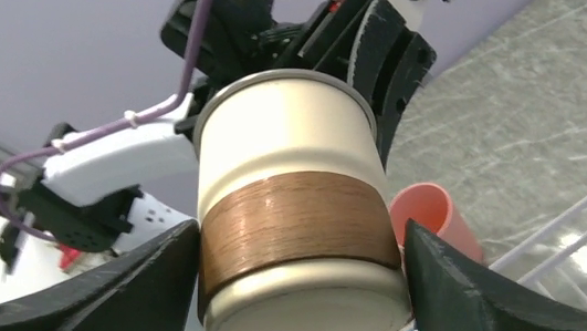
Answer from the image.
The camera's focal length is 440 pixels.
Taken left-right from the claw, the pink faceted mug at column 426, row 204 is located 0.141 meters right.
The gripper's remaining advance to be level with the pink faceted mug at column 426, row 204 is 0.240 meters.
